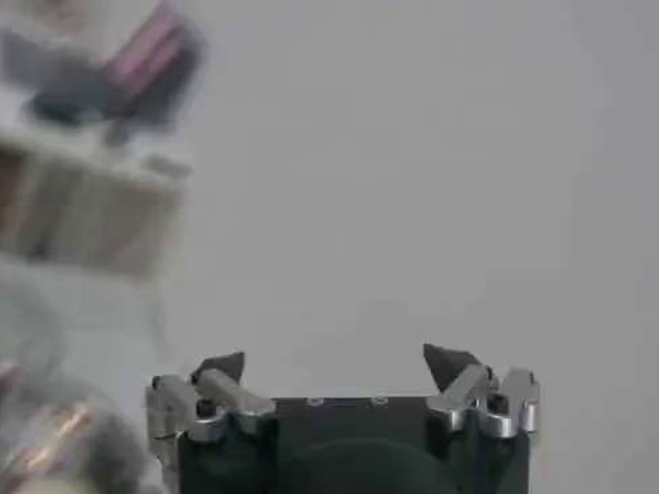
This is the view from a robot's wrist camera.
Operator: Give me the depth of pixel (607, 418).
Options: 0.165 m | 0.667 m | 0.331 m
Robot: 0.331 m
Operator: What is the Euclidean distance between pixel (607, 418) and pixel (318, 301)?
Options: 0.204 m | 0.469 m | 0.309 m
Robot: 0.309 m
Operator: How much distance lies between pixel (10, 453) and pixel (567, 71), point to point?
Options: 0.339 m | 0.608 m
Robot: 0.608 m
Operator: Figure out the depth difference between pixel (185, 226) and the closer pixel (592, 34)
Options: 0.427 m | 0.275 m
Robot: 0.427 m
Operator: how much behind pixel (567, 71) is pixel (318, 301)
Options: 0.060 m | 0.129 m | 0.028 m | 0.013 m
Robot: 0.129 m
Operator: what is distance of pixel (30, 455) to the camera
Options: 0.202 m | 0.109 m | 0.059 m | 0.374 m
Robot: 0.374 m
Operator: How far is pixel (10, 453) from me, looking through this camera?
Options: 0.372 m | 0.177 m
Robot: 0.372 m
